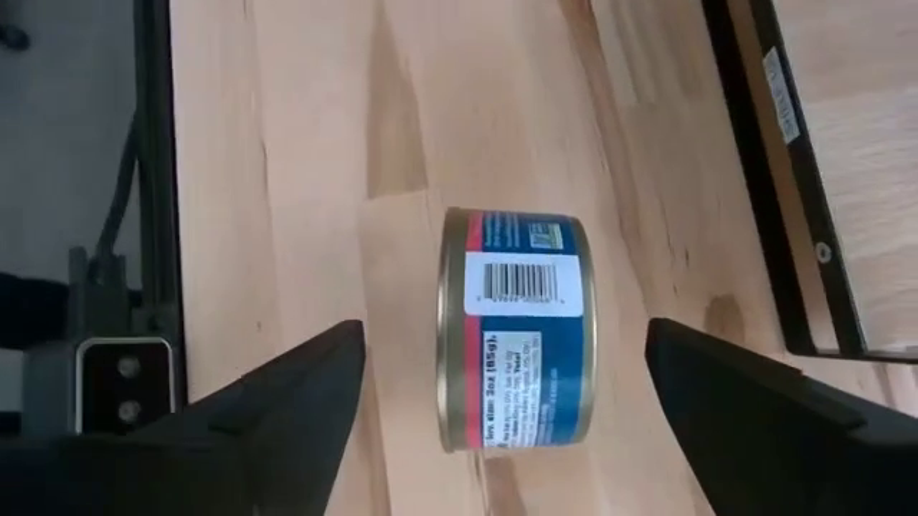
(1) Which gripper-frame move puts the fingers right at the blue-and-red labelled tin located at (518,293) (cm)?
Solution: To get to the blue-and-red labelled tin located at (518,293): 0.4 cm right, 0.2 cm up and 2.2 cm forward.
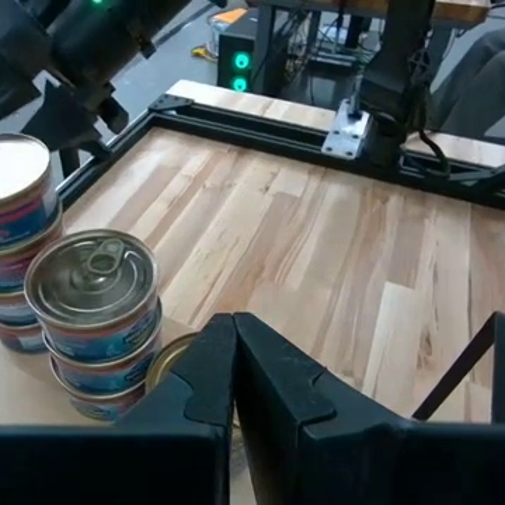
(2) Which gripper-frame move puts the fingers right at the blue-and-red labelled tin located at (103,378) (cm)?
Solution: To get to the blue-and-red labelled tin located at (103,378): 7.3 cm left, 12.8 cm down and 16.6 cm forward.
